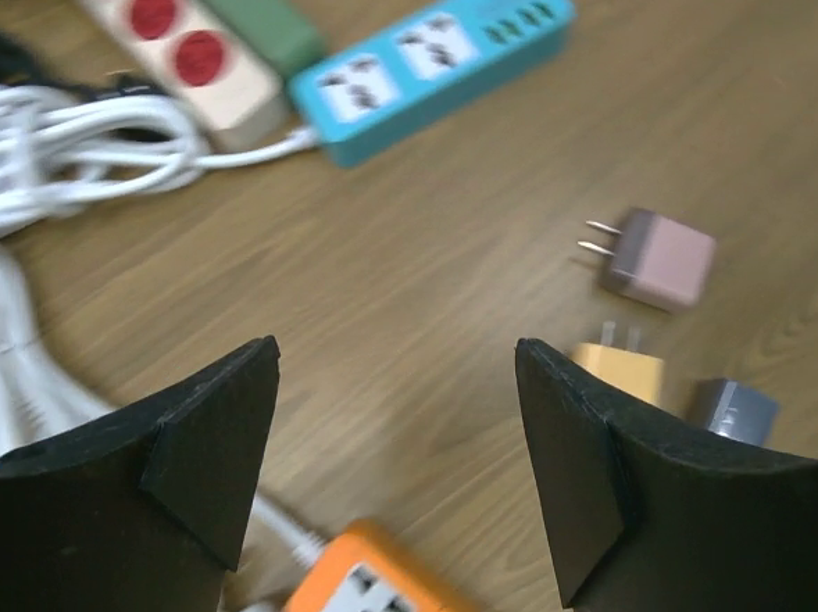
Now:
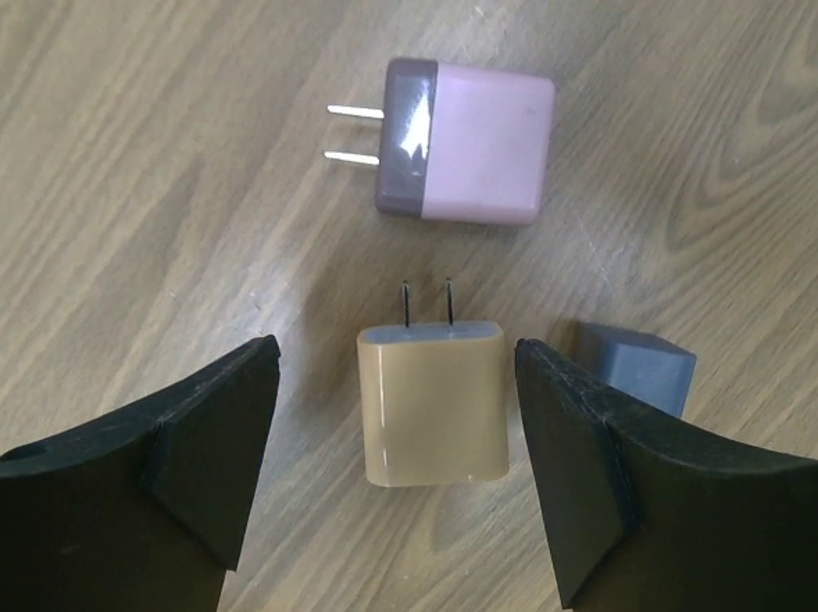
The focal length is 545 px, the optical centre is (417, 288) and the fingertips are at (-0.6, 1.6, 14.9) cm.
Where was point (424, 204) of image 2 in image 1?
[632, 279]
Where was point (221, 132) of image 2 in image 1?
[521, 222]
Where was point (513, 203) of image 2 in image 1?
[681, 292]
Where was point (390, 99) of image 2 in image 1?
[630, 223]
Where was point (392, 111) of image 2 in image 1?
[626, 230]
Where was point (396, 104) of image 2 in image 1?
[629, 227]
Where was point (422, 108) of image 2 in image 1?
[644, 231]
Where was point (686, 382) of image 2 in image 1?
[769, 418]
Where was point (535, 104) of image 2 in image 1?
[703, 244]
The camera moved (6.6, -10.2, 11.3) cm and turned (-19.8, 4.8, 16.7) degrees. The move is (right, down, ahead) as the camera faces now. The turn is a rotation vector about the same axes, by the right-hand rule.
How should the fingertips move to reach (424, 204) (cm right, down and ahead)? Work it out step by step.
Same point in image 1: (632, 279)
Lens distortion: small
Corrected for the turn = (632, 279) rotated by (19.8, -4.8, -16.7) degrees = (557, 27)
Disparity in y = 27 - 204 = -177 px
Pixels from centre = 27 - 288 = -261 px
Depth = (focal length * move down - pixels from centre * move ahead) / disparity = (545 * (-10.2) - (-261) * 11.3) / (-177) = (-5559 - (-2949.3)) / (-177) = -2609.7 / (-177) = 14.7 cm
Right of the camera = (x - centre x) * depth / focal length = (424 - 417) * 14.7 / 545 = 0.2 cm
Down from the camera = (y - centre y) * depth / focal length = (204 - 288) * 14.7 / 545 = -2.3 cm
Offset = (right, down, depth) - fingertips = (0.2, -2.3, 14.7) - (-0.6, 1.6, 14.9) = (0.8, -3.9, -0.2) cm
If I closed now, would that point be between the fingertips? no
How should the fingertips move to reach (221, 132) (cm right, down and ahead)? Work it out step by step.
Same point in image 1: (521, 222)
Lens distortion: small
Corrected for the turn = (521, 222) rotated by (19.8, -4.8, -16.7) degrees = (429, -6)
Disparity in x = 429 - 221 = 208 px
Pixels from centre = 429 - 417 = 12 px
Depth = (focal length * move right - pixels from centre * move ahead) / disparity = (545 * 6.6 - 12 * 11.3) / 208 = (3597 - 135.6) / 208 = 3461.4 / 208 = 16.6 cm
Right of the camera = (x - centre x) * depth / focal length = (221 - 417) * 16.6 / 545 = -6.0 cm
Down from the camera = (y - centre y) * depth / focal length = (132 - 288) * 16.6 / 545 = -4.8 cm
Offset = (right, down, depth) - fingertips = (-6.0, -4.8, 16.6) - (-0.6, 1.6, 14.9) = (-5.4, -6.4, 1.7) cm
If I closed now, would that point be between the fingertips? no
